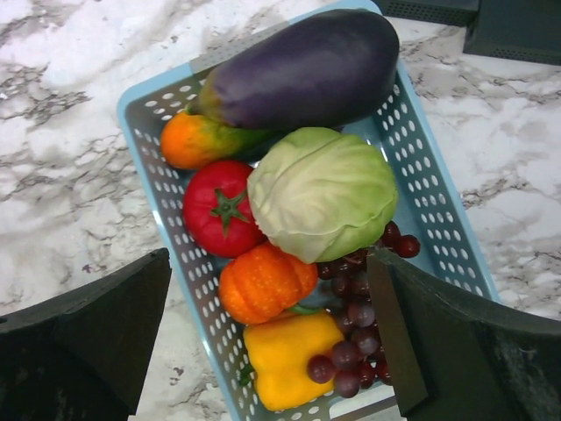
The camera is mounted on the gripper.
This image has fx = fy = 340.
Which sideways direction is toward the red tomato at (219, 219) for the gripper, left or right?
(A) right
(B) left
B

Direction check: does moving the cabbage to the red tomato at (219, 219) mean going left or right in the image?
(A) right
(B) left
B

